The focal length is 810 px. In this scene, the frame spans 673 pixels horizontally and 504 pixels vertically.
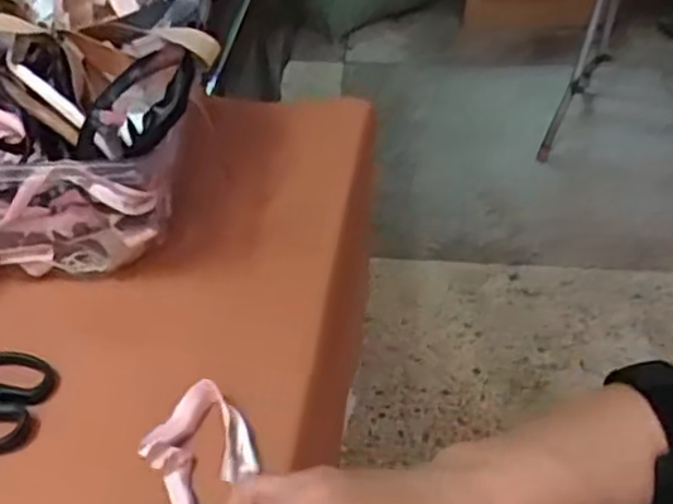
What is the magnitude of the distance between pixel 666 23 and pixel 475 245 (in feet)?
2.590

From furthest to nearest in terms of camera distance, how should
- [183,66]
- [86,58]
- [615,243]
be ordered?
[615,243] > [86,58] > [183,66]

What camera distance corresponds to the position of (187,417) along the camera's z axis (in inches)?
17.86

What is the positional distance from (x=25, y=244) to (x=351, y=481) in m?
0.335

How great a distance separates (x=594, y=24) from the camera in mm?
2282

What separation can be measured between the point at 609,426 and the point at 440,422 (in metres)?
1.132

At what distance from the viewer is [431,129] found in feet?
6.437

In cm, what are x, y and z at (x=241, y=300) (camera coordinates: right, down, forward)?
(-6.8, 3.4, 56.8)

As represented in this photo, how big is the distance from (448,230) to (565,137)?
0.379 metres

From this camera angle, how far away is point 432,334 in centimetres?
164.1

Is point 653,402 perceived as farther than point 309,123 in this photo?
No

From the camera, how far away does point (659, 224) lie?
6.160ft

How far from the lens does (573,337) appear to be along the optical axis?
1.618m

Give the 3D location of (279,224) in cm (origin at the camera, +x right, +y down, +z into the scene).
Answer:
(-4.5, -2.1, 62.5)

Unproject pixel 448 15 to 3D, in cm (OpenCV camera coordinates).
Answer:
(28.0, -59.8, 216.3)

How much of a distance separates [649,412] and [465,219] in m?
1.520

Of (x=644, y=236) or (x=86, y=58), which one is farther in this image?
(x=644, y=236)

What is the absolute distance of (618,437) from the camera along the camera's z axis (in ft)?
1.187

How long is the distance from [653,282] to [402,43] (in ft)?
3.050

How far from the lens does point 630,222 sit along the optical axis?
74.14 inches

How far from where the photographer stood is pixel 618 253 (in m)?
1.802

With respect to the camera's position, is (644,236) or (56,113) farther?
(644,236)

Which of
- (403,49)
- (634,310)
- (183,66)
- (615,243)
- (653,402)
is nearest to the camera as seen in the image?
(653,402)
